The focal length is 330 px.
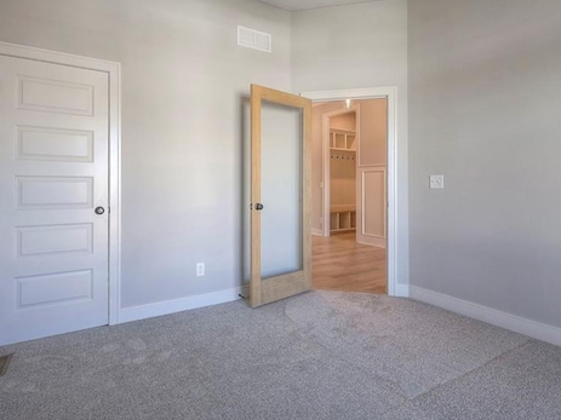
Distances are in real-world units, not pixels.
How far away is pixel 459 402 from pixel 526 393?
15.7 inches

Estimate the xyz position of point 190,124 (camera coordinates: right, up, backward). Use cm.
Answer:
(-82, 78, -290)

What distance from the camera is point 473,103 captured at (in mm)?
2822

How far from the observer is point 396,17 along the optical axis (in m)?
3.28

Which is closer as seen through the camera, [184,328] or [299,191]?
[184,328]

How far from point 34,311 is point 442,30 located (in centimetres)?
407

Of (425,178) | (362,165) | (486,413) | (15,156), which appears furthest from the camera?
(362,165)

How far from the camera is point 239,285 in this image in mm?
3275

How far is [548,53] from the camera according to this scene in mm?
2376

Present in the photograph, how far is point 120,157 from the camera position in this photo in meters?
2.56

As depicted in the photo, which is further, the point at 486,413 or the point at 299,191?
the point at 299,191

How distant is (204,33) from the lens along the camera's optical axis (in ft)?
9.65

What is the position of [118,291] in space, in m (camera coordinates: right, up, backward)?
(-1.31, -0.65, -2.61)

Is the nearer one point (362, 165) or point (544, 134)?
point (544, 134)

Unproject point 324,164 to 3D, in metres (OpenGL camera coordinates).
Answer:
(0.93, 1.03, -7.26)

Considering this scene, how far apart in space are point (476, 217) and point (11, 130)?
3637 mm

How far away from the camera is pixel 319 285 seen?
379 centimetres

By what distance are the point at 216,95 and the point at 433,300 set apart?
2811 mm

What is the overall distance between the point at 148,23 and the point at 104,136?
1.04 metres

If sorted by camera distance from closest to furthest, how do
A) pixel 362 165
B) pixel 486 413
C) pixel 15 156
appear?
pixel 486 413 → pixel 15 156 → pixel 362 165

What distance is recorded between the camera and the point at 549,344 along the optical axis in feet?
8.01

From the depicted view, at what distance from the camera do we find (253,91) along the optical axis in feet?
9.52

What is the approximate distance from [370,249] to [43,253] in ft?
15.8
